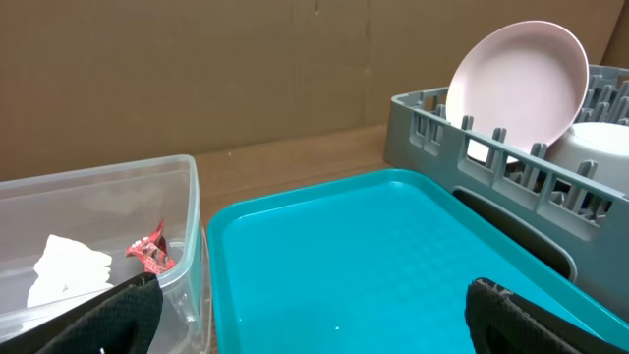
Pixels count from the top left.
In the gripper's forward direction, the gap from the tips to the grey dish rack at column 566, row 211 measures 17.4 cm.
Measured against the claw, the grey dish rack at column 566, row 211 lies right.
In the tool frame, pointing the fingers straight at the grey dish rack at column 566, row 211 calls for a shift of 22.8 cm to the right and 8.1 cm down.
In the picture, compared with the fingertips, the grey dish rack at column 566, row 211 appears higher.
